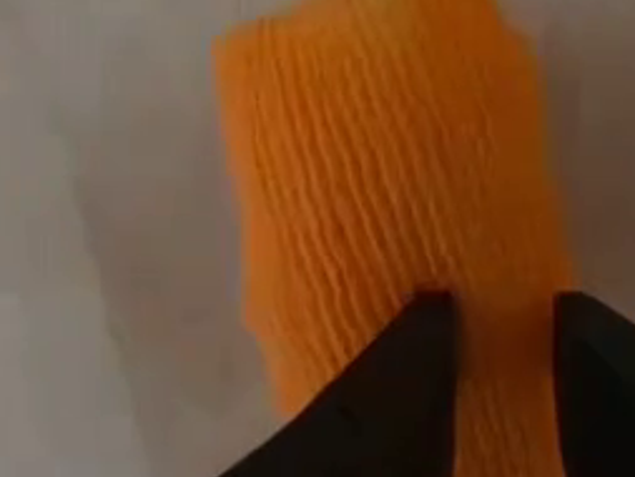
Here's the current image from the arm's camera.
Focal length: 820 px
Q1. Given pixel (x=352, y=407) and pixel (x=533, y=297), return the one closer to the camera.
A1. Pixel (x=352, y=407), it seems.

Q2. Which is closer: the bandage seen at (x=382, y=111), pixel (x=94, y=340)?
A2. That would be the bandage seen at (x=382, y=111).

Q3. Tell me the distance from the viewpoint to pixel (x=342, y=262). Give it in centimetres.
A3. The depth is 10.7 cm.

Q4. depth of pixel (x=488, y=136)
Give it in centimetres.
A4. About 10.4 cm.

